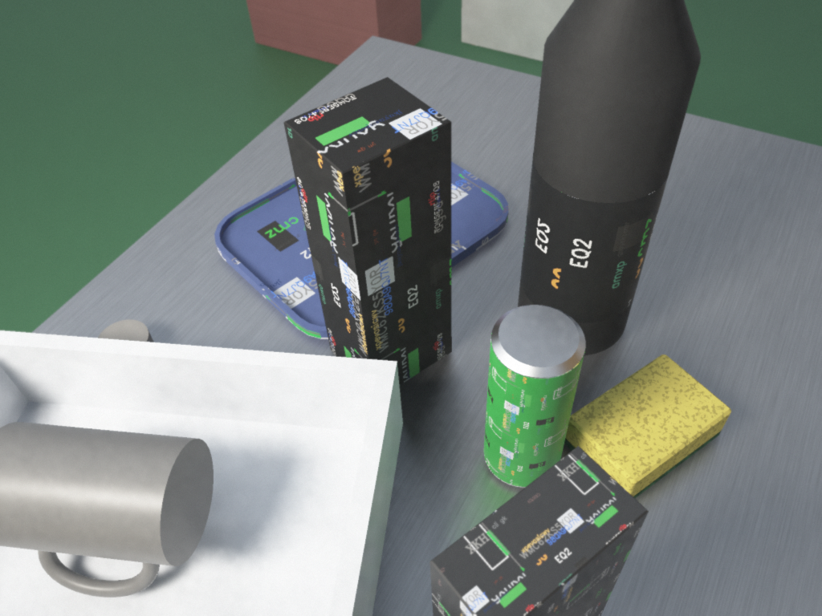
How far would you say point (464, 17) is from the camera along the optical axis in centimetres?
209.2

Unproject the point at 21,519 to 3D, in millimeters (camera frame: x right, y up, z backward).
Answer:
(-215, -117, -396)

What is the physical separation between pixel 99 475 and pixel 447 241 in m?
0.25

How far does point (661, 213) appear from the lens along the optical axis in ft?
2.18

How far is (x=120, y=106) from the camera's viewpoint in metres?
2.01

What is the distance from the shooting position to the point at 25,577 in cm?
45.9

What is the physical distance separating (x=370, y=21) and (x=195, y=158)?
597 mm

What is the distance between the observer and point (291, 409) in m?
0.51

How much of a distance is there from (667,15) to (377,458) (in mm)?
290

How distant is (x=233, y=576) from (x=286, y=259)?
0.28m

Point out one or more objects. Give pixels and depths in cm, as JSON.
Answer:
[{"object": "can", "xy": [531, 391], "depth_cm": 40.0}, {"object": "sponge", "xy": [648, 424], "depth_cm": 48.0}]

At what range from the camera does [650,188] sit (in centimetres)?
44.4

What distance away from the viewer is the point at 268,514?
480 mm

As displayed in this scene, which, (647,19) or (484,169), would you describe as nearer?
(647,19)

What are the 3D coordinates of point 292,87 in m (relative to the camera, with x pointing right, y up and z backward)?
(-0.335, 0.624, -2.032)

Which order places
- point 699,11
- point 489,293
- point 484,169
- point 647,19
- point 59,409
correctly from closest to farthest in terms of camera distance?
point 647,19 → point 59,409 → point 489,293 → point 484,169 → point 699,11

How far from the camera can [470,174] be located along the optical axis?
27.43 inches

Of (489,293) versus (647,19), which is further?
(489,293)
